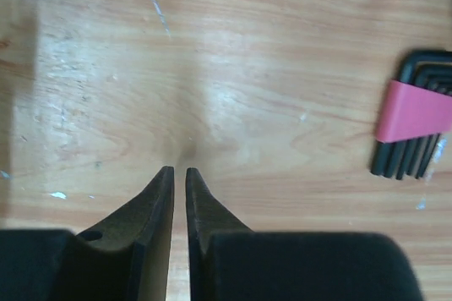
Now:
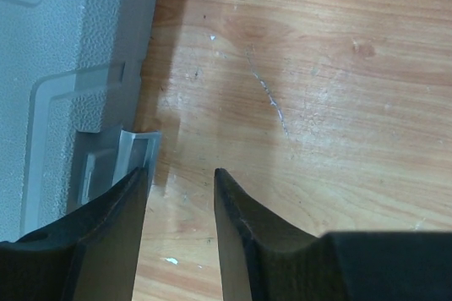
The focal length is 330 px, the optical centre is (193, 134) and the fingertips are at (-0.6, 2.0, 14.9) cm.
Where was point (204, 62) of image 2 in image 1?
out of view
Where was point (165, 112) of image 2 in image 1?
[22, 14]
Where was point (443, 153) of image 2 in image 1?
[320, 40]
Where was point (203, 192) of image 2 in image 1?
[82, 109]
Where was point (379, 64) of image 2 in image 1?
out of view
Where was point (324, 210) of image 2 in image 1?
[214, 113]
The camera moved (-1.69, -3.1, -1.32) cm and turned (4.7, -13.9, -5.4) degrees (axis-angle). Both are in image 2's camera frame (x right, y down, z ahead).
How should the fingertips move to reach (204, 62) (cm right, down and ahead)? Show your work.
Same point in image 1: out of view, so can't triangulate
Depth by eye ≈ 15.1 cm
Right of the camera = (x - centre x) × depth / focal length = (204 - 193) × 15.1 / 330 = 0.5 cm
Down from the camera = (y - centre y) × depth / focal length = (62 - 134) × 15.1 / 330 = -3.3 cm
Offset = (right, down, depth) - fingertips = (0.5, -3.3, 15.1) - (-0.6, 2.0, 14.9) = (1.1, -5.3, 0.2) cm
Between the fingers? no
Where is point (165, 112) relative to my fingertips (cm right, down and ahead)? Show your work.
Same point in image 1: (22, 14)
Lens distortion: small
Corrected for the turn = (22, 14) rotated by (-4.7, 13.9, 5.4) degrees = (126, 42)
Parallax in y = 42 - 112 = -70 px
Pixels from centre = 42 - 134 = -92 px
Depth = (focal length × move down - pixels from centre × move ahead) / parallax = (330 × (-3.1) - (-92) × (-1.32)) / (-70) = (-1023 - 121.44) / (-70) = -1144.44 / (-70) = 16.3 cm
Right of the camera = (x - centre x) × depth / focal length = (165 - 193) × 16.3 / 330 = -1.4 cm
Down from the camera = (y - centre y) × depth / focal length = (112 - 134) × 16.3 / 330 = -1.1 cm
Offset = (right, down, depth) - fingertips = (-1.4, -1.1, 16.3) - (-0.6, 2.0, 14.9) = (-0.8, -3.1, 1.4) cm
Between the fingers? no
